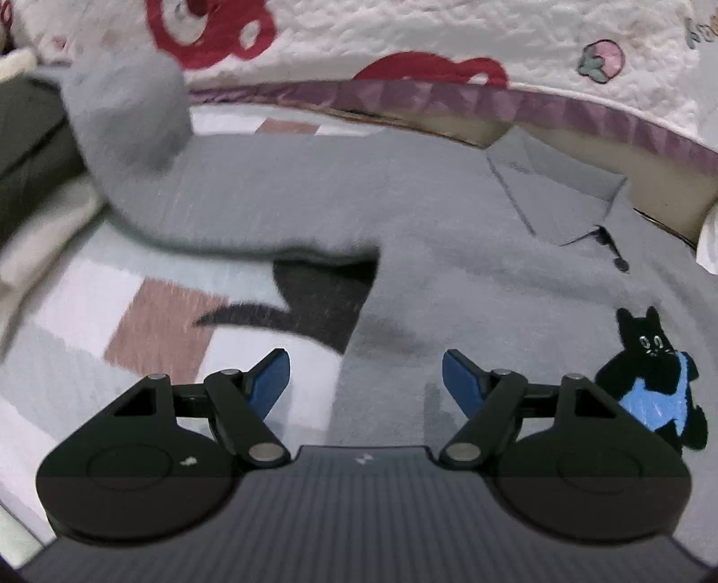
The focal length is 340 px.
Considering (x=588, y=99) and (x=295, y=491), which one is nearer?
(x=295, y=491)

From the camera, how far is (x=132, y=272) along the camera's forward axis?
20.0cm

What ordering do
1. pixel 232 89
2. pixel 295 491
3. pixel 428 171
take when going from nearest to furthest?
pixel 295 491, pixel 428 171, pixel 232 89

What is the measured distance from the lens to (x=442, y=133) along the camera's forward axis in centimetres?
40.8

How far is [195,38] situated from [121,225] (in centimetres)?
32.0

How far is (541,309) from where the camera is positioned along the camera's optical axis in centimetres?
22.8

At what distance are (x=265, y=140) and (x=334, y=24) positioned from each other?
17.5 cm

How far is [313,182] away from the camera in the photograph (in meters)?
0.286

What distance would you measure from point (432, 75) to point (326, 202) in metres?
0.241

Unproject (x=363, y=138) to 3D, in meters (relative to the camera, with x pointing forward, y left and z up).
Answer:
(0.360, -0.002, 0.166)

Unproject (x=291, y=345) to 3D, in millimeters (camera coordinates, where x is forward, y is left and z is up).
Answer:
(191, 41, -35)

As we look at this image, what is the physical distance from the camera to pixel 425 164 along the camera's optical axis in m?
0.344

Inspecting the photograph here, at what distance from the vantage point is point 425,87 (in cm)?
36.7

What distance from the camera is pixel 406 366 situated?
188mm

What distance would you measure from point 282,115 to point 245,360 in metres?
0.325

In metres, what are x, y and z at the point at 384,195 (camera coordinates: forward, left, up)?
(0.281, -0.020, 0.076)

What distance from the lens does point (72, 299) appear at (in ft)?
0.574

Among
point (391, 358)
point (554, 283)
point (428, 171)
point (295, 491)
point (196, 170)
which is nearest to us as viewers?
point (295, 491)

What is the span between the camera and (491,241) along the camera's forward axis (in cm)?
24.9

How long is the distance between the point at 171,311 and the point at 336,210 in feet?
0.472

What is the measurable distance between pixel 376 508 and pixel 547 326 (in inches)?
8.58

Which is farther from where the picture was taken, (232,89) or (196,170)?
(232,89)
